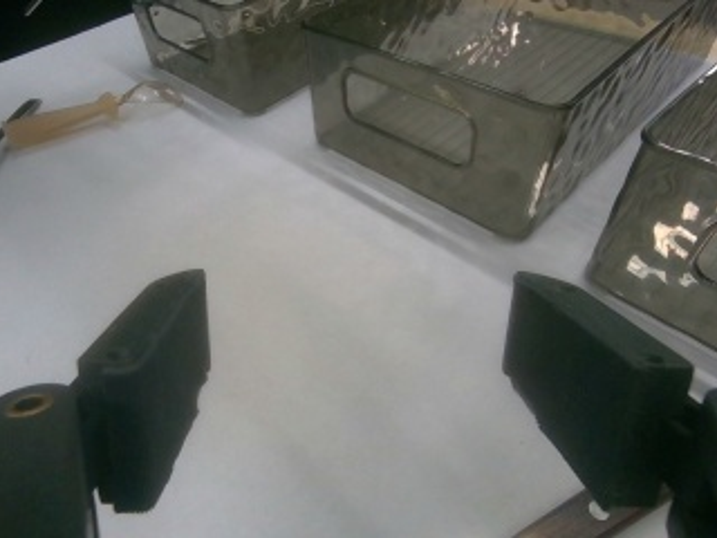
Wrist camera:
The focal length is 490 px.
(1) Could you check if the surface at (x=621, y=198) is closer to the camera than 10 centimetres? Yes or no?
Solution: no
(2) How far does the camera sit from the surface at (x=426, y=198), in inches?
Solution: 10.9
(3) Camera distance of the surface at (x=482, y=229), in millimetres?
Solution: 264
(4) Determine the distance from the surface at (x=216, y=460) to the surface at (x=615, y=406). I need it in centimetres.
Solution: 15.1
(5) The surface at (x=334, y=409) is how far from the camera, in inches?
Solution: 7.8
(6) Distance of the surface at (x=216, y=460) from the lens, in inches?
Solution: 7.2
